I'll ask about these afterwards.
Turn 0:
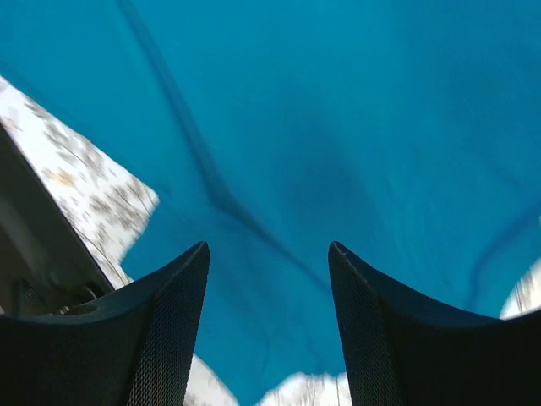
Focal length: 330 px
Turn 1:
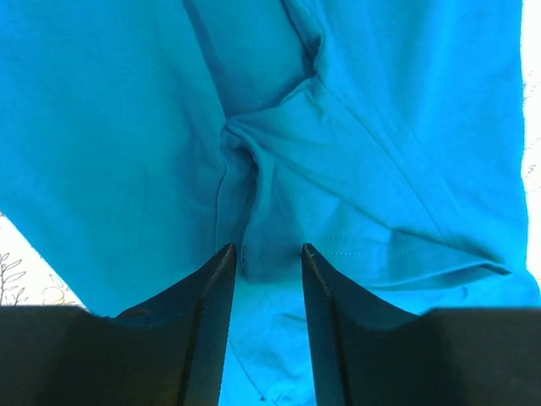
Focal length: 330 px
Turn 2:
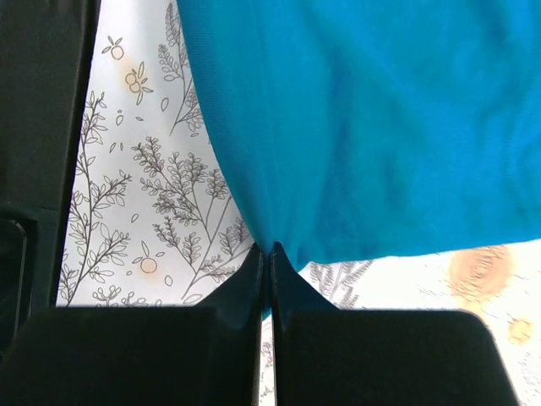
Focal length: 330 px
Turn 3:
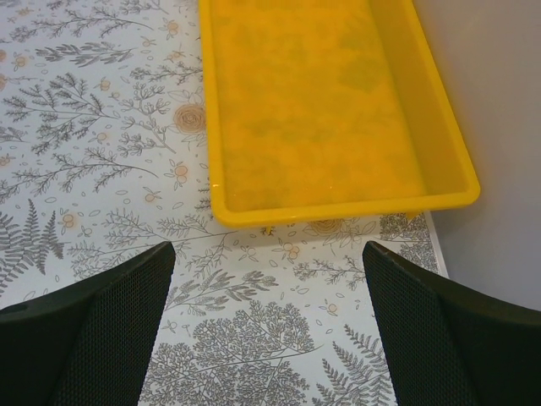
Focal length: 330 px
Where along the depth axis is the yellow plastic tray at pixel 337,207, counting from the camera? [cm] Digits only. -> 28.7
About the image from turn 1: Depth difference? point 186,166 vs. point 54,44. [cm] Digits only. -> 2.8
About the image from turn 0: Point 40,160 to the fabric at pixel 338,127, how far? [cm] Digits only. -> 23.9
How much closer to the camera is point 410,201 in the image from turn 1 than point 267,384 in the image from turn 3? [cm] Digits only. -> 12.3
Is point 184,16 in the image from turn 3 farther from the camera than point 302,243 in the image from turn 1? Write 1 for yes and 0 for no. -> 1
